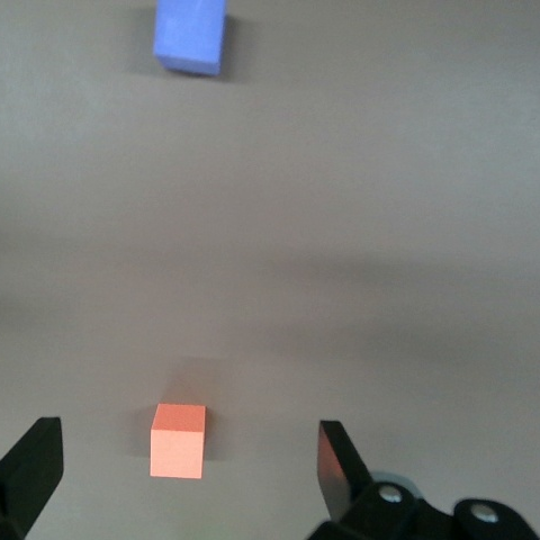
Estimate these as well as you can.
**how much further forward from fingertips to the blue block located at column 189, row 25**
Around 25.8 centimeters

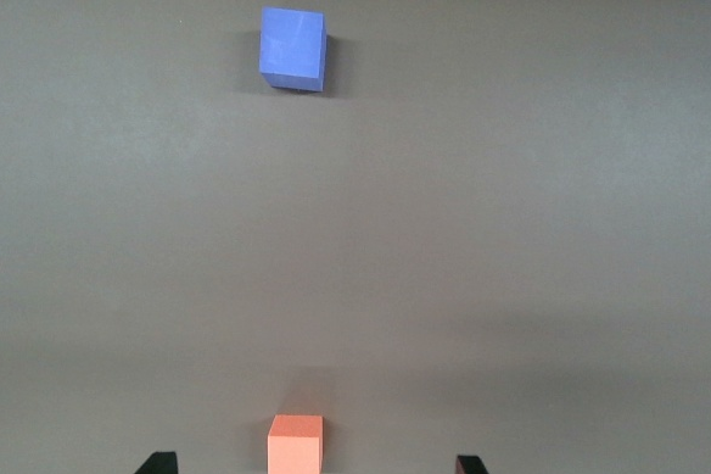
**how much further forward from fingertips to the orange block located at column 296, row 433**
Around 37.4 centimeters

